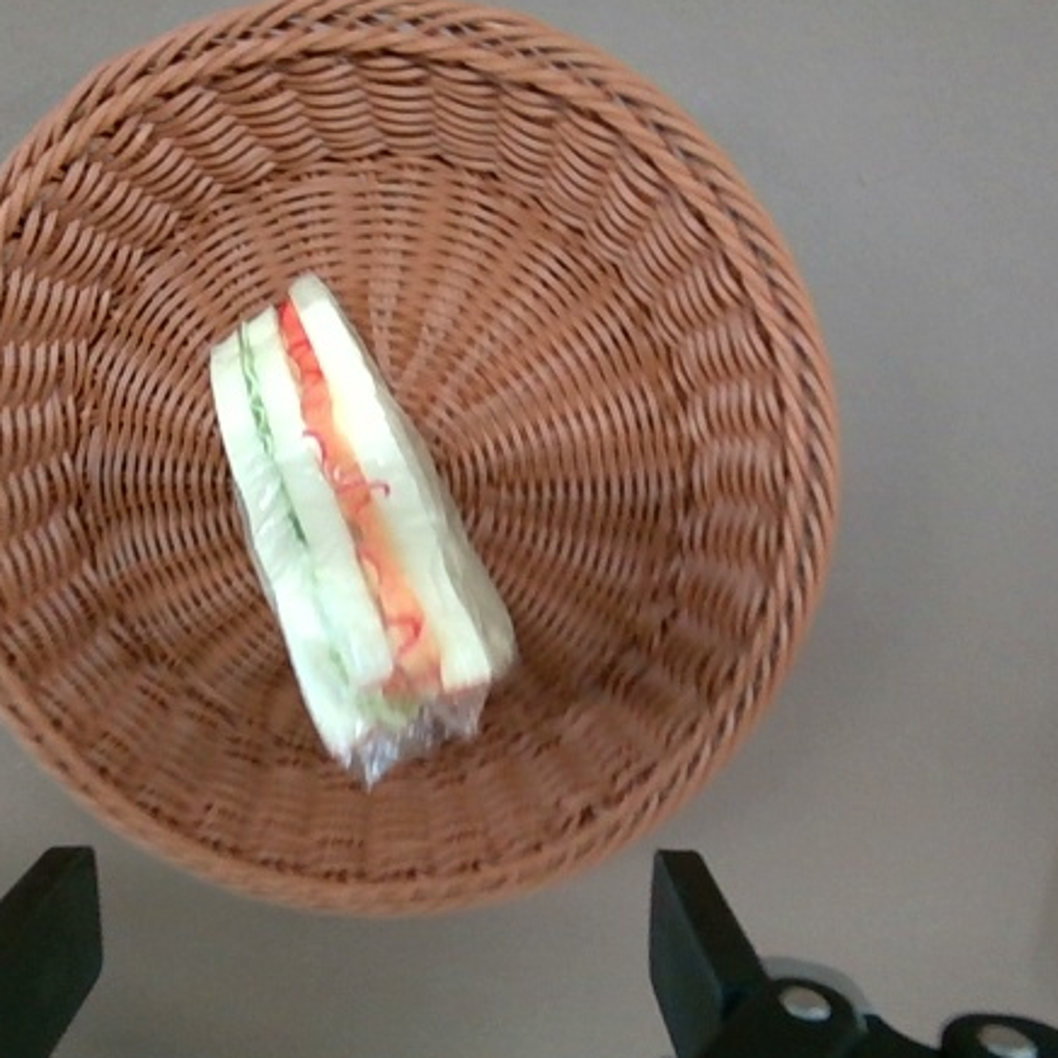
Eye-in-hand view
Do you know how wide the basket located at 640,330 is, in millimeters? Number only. 287
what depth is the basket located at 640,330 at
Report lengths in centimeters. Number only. 32.0
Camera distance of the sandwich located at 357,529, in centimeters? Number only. 26.5
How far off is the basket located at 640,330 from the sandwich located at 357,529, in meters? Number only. 0.127
